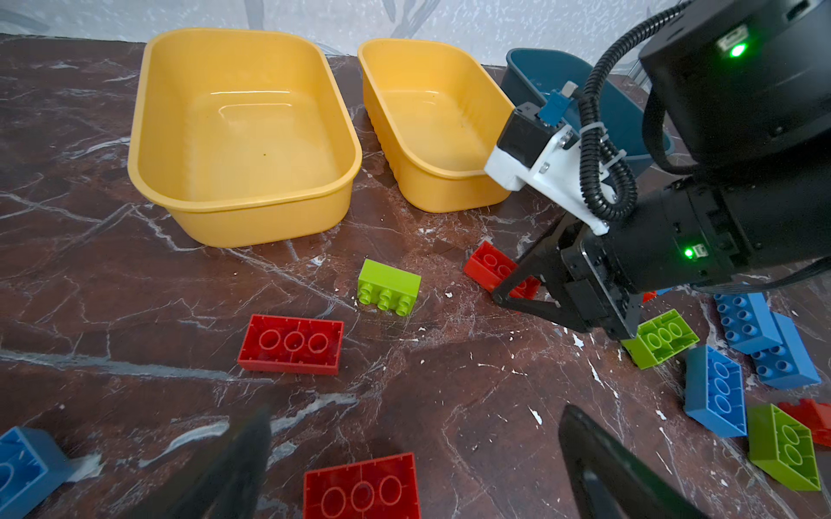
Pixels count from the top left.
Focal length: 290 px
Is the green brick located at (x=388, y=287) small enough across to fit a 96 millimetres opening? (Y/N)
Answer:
Y
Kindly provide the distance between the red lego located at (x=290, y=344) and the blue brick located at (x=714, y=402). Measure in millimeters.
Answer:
345 millimetres
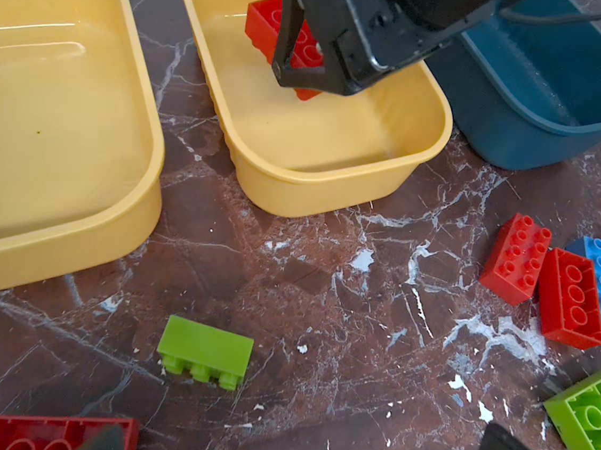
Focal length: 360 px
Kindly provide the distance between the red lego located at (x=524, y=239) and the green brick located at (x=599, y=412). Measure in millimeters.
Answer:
116 millimetres
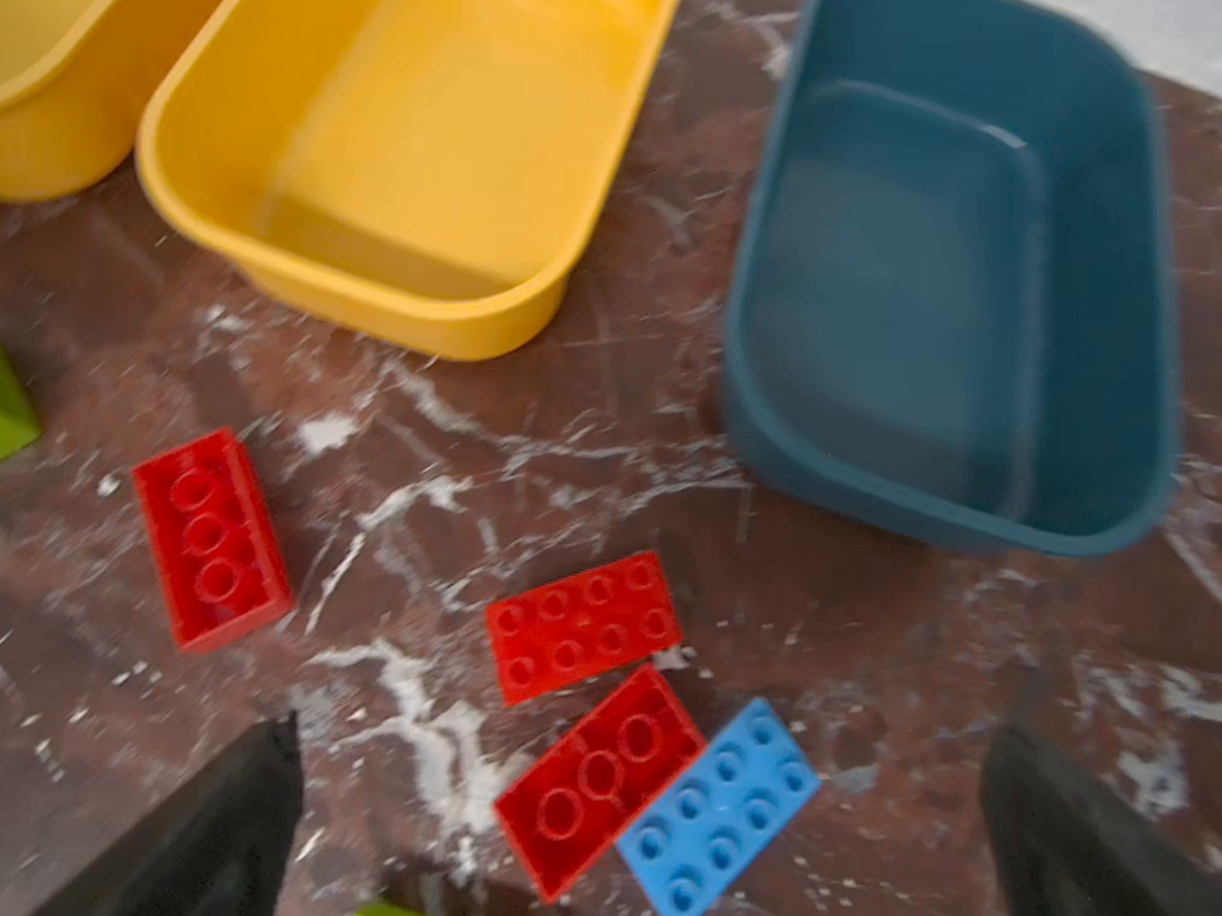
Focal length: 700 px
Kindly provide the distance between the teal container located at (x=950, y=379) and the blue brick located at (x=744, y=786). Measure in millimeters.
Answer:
184 millimetres
